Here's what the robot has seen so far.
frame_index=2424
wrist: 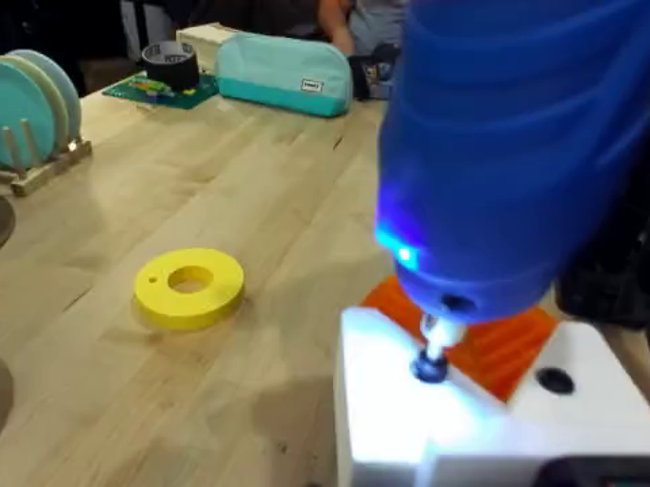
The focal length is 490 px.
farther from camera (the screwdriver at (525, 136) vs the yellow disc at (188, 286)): yellow disc
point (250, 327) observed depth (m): 0.392
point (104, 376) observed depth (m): 0.344
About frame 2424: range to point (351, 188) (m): 0.589
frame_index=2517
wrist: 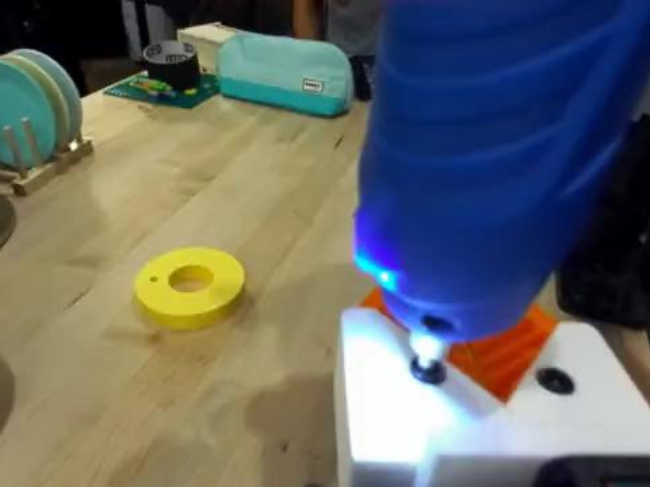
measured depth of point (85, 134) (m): 0.673
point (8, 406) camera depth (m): 0.320
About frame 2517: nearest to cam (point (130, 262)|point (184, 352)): point (184, 352)
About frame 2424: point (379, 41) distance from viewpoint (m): 1.547
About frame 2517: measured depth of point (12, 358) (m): 0.352
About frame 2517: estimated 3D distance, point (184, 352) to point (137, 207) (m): 0.223
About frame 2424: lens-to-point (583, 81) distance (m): 0.075
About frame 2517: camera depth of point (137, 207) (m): 0.527
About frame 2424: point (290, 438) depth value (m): 0.314
